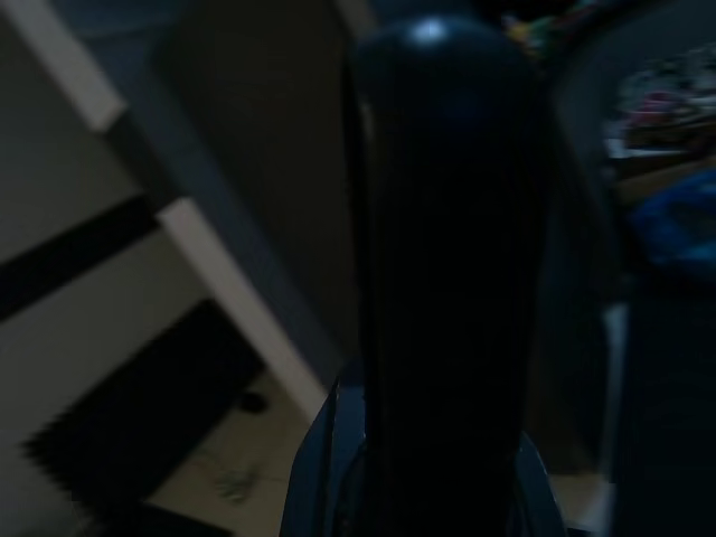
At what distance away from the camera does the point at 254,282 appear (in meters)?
1.040

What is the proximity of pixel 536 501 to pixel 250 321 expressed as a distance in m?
1.065

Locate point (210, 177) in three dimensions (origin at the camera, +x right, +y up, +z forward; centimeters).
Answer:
(-33.8, 20.0, 100.9)

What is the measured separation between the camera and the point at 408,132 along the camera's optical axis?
0.136 ft

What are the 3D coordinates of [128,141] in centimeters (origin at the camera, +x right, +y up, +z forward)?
(-49.3, 26.4, 95.0)

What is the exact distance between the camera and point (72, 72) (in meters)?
0.950

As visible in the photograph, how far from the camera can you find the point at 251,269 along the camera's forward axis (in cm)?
103.9

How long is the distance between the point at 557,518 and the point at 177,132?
41.23 inches

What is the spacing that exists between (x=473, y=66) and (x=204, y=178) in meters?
1.039

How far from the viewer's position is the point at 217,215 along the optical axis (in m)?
1.004

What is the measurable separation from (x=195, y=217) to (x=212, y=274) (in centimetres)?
14.9

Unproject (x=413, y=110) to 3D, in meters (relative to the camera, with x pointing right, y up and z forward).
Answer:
(0.004, 0.014, 0.040)

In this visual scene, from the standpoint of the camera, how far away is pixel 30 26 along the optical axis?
36.49 inches

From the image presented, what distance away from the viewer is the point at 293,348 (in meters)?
1.080

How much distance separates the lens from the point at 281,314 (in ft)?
3.525

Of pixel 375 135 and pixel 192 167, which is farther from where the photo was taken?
pixel 192 167

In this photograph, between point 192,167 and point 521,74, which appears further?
point 192,167

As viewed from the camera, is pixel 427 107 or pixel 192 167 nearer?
pixel 427 107

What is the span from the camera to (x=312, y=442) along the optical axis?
0.253 feet
